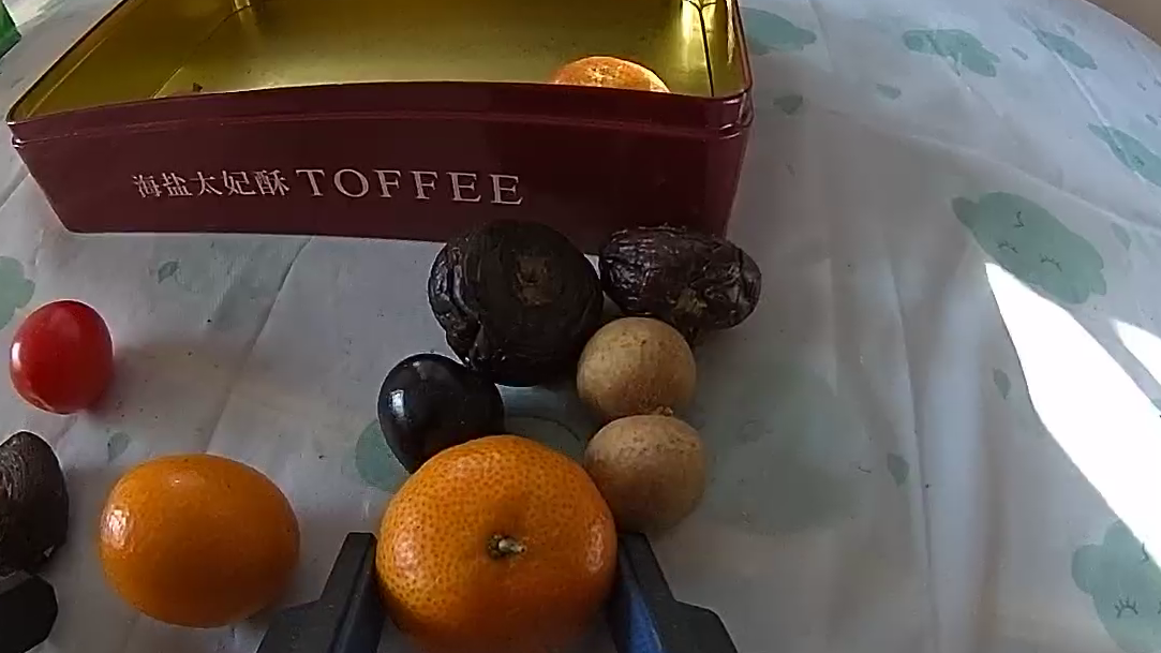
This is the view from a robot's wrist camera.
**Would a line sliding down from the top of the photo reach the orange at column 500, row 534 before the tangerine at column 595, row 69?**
No

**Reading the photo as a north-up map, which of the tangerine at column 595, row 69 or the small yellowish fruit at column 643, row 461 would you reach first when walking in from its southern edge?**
The small yellowish fruit

